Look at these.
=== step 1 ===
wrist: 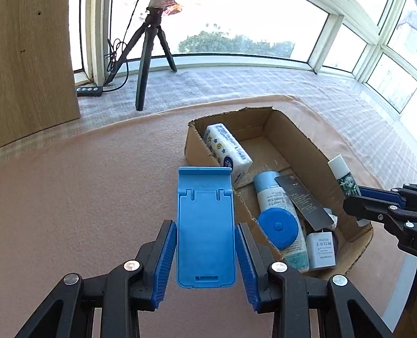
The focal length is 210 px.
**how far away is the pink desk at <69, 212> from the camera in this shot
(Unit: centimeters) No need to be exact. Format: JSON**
{"result_cm": 21}

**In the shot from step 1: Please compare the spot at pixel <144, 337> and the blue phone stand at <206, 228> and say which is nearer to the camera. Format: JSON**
{"result": "blue phone stand at <206, 228>"}

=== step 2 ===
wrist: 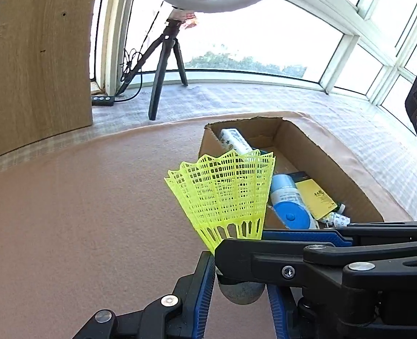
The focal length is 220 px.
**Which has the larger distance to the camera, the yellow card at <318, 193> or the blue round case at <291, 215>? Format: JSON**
{"result": "yellow card"}

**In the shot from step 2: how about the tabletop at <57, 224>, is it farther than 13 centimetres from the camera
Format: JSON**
{"result": true}

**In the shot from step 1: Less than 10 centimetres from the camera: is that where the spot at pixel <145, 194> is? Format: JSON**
{"result": false}

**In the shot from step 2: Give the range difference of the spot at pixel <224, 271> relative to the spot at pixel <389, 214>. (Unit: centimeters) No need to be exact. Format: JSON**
{"result_cm": -27}

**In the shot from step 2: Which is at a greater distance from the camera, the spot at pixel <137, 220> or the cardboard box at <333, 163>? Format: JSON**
{"result": "cardboard box at <333, 163>"}

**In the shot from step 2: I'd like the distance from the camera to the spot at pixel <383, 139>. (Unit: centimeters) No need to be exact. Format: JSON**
{"result_cm": 72}

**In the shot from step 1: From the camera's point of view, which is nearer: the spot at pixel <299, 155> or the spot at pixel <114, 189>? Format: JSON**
{"result": "spot at pixel <114, 189>"}

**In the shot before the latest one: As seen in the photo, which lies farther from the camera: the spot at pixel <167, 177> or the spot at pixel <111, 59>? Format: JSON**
{"result": "spot at pixel <111, 59>"}

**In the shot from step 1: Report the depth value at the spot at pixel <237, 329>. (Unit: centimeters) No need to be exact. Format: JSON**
{"result_cm": 17}

